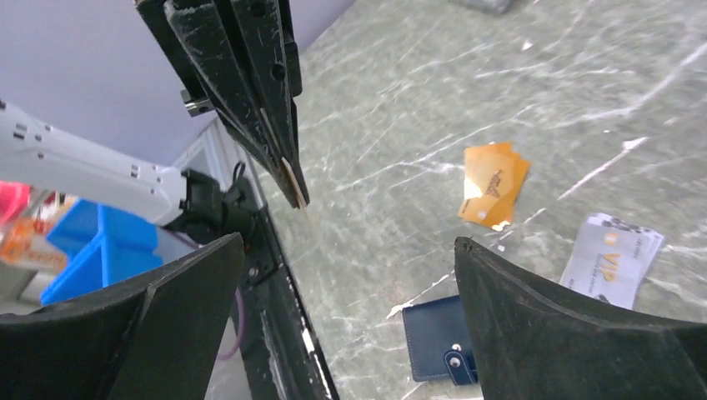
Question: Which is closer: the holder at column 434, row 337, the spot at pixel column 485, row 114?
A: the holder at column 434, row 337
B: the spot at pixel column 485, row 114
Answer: A

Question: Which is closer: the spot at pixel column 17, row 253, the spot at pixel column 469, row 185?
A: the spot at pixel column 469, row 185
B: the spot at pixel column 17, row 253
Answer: A

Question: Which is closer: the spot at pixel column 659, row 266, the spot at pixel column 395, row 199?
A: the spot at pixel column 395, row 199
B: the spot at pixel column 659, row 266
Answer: B

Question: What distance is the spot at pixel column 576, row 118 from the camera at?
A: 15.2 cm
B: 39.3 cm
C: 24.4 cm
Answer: B

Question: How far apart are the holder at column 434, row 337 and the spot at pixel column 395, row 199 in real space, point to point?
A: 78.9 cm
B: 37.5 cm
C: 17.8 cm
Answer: C

